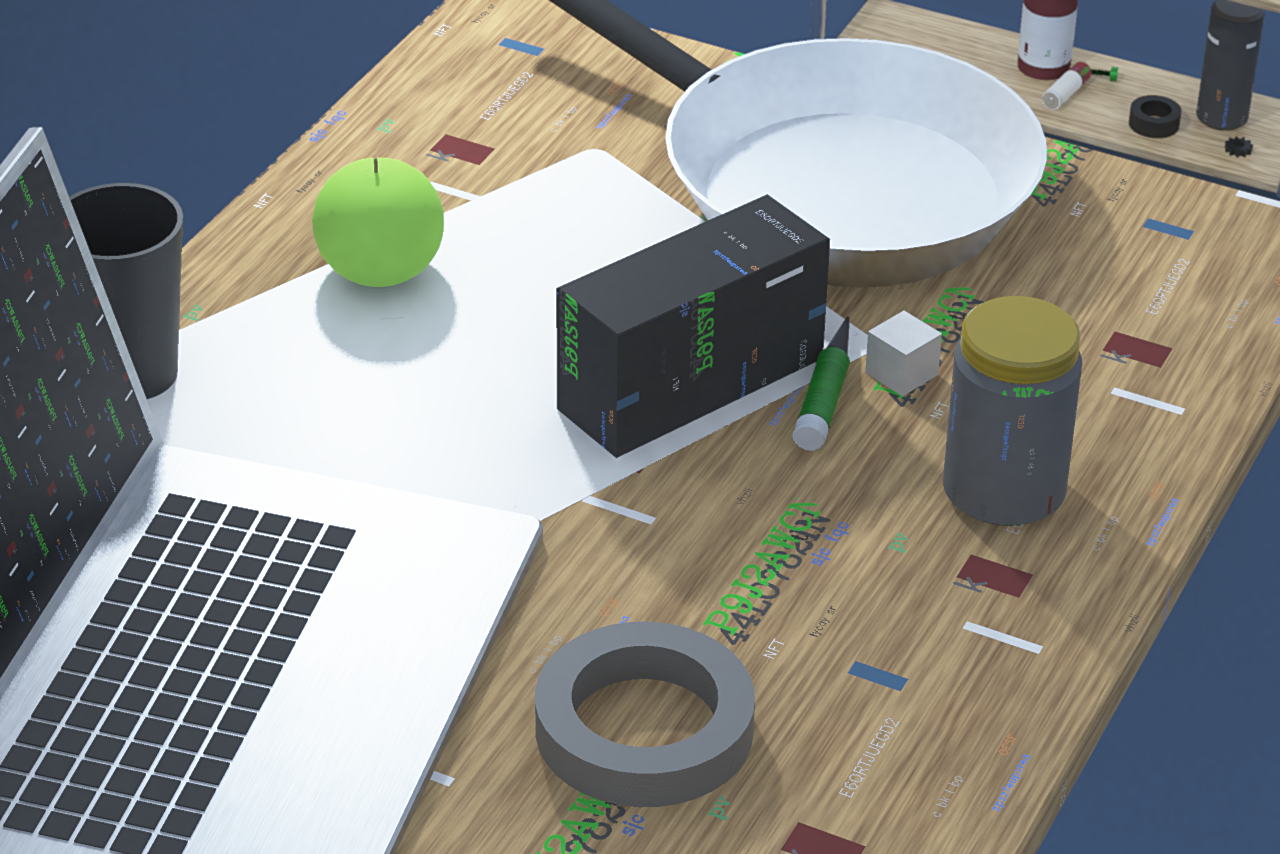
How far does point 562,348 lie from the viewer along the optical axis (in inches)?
72.93

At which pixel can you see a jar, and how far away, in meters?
[1012, 410], 1.752 meters

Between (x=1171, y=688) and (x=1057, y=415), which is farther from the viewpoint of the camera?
(x=1171, y=688)

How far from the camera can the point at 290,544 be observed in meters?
1.770

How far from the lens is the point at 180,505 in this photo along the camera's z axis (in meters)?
1.795

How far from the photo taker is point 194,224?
3.136 m

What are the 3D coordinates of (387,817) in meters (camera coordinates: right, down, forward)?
(-0.126, 0.195, 1.610)

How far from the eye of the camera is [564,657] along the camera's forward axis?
1686mm

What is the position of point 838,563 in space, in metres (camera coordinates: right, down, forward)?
(0.110, 0.076, 1.784)

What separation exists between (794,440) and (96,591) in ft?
1.339

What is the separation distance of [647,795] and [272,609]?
241 mm

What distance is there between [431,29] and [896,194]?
36.6cm

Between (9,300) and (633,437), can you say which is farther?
(633,437)

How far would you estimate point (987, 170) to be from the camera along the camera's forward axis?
81.88 inches

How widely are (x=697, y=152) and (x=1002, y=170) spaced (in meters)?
0.196

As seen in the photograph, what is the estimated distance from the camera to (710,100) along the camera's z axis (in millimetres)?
2087

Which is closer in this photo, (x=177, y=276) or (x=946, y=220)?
(x=177, y=276)

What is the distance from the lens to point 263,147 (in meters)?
3.242

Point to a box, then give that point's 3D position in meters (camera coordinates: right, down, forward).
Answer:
[690, 324], at (0.029, -0.058, 1.832)
